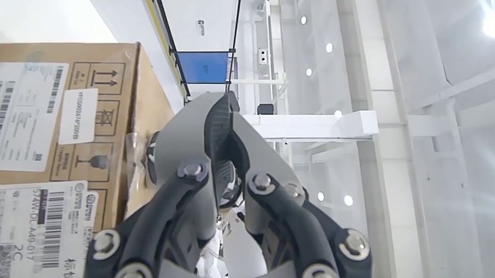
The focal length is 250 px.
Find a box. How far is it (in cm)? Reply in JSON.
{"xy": [52, 127], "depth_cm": 20.6}
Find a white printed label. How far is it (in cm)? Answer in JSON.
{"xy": [79, 111], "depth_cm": 21.1}
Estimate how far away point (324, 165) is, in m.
6.308
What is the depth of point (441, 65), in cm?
415.5
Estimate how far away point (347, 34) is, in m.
5.689
